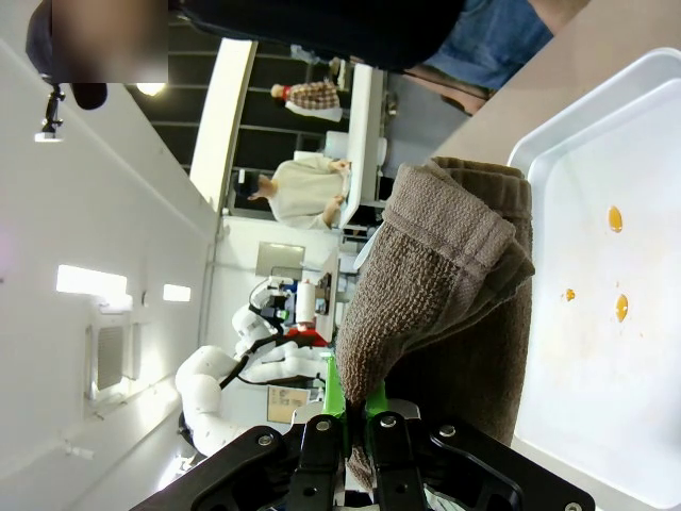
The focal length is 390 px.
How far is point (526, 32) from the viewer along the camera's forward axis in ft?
1.53

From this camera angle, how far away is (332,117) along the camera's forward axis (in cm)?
467.9

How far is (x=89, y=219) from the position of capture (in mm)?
2306

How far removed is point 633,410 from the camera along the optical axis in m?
0.23

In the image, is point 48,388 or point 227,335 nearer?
point 48,388

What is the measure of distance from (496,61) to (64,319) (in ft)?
8.54

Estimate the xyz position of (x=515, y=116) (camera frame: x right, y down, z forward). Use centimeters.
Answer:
(23.6, -19.8, 46.6)

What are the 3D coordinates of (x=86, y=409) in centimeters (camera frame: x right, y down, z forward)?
(-180.9, 104.3, 223.4)

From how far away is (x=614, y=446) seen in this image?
9.38 inches

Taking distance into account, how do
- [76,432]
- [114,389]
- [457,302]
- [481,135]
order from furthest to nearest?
[114,389] → [76,432] → [481,135] → [457,302]

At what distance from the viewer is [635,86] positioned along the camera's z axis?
0.23 metres

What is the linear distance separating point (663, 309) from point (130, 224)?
3406mm

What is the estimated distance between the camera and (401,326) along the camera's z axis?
110 mm

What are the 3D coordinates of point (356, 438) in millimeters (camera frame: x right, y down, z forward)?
(5, 54, 112)

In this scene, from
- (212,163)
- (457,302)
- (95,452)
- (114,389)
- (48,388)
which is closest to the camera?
(457,302)

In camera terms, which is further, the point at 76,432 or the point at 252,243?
the point at 252,243

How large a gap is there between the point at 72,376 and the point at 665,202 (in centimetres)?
289.2

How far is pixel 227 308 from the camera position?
568.1 cm

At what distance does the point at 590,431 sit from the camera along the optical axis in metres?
0.27

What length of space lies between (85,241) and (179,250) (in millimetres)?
1966

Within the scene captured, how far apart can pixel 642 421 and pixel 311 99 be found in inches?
185.81

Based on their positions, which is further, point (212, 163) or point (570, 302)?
point (212, 163)

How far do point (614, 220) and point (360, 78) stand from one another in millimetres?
2228
